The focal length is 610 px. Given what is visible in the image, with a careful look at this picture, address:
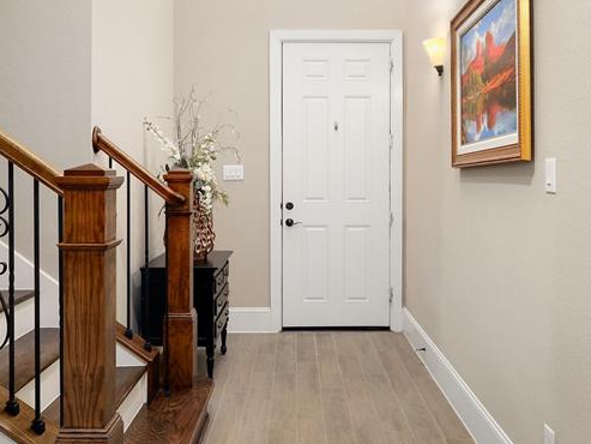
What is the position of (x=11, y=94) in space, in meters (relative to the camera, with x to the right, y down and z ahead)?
(-1.35, -0.61, 2.89)

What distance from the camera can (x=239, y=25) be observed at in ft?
15.5

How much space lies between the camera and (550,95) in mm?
2005

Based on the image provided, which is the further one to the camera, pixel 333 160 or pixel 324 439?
pixel 333 160

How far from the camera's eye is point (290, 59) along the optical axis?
4.75m

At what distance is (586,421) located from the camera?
5.90 ft

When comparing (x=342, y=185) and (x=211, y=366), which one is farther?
(x=342, y=185)

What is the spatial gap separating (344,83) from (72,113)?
2460mm

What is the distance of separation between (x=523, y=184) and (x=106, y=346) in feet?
5.10

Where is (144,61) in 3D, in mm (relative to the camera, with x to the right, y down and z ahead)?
(-966, -1032, 3867)

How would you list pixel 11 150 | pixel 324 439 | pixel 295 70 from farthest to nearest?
pixel 295 70 > pixel 324 439 > pixel 11 150

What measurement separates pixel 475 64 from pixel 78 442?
2.22 meters

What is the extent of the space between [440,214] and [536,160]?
155 cm

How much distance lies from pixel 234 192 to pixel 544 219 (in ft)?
10.0

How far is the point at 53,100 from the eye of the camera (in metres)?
2.89

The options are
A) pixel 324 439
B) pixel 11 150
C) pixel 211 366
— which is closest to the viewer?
pixel 11 150

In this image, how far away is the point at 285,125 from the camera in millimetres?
4785

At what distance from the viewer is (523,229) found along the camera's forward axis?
89.8 inches

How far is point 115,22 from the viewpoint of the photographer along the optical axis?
10.6 ft

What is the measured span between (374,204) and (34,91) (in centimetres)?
276

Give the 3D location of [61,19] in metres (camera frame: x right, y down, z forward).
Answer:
(-1.11, -0.96, 2.86)

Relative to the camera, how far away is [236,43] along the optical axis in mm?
4725

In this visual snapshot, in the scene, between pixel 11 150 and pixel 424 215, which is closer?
pixel 11 150
